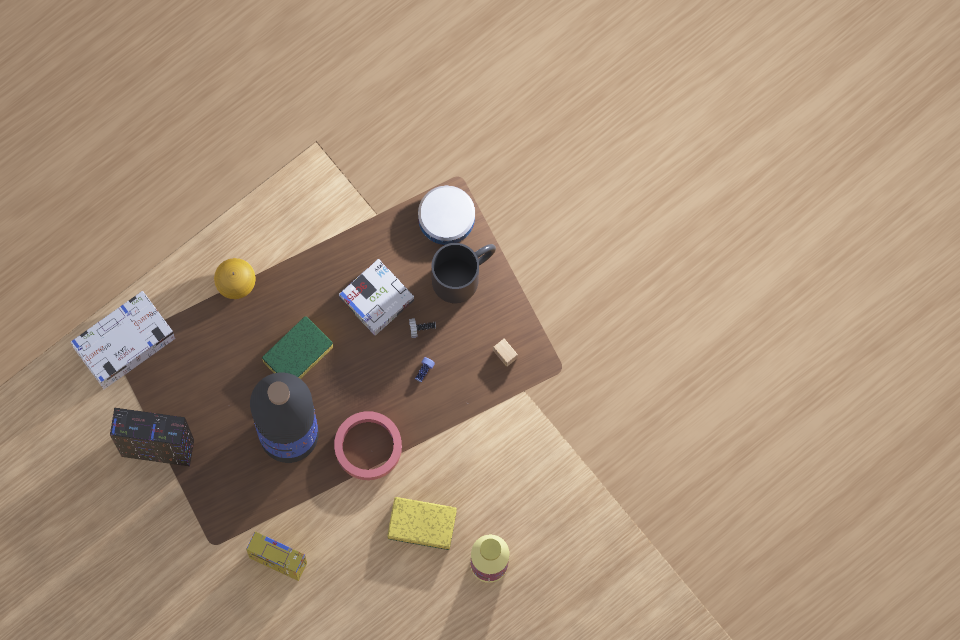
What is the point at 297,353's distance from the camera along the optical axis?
4.756 metres

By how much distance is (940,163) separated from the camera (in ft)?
18.050

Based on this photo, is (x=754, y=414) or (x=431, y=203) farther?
(x=754, y=414)

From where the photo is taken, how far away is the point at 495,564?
4.600 meters

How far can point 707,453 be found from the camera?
17.671 ft

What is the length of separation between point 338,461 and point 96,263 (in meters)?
0.885

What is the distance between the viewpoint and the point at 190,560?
4.716 meters

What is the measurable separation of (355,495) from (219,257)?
415 mm

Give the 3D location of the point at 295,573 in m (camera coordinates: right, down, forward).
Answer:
(-0.266, 0.365, 4.637)

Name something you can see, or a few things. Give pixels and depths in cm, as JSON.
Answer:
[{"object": "box", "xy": [123, 340], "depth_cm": 473.3}]

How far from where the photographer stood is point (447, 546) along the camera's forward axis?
15.421 feet

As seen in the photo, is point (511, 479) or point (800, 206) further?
point (800, 206)

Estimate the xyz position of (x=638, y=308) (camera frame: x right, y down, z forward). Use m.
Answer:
(0.268, -0.019, 5.439)

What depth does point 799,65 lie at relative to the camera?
18.166 ft

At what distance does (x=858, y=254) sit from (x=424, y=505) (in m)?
1.112

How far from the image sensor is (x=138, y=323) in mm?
4739

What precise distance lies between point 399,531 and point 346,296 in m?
0.360
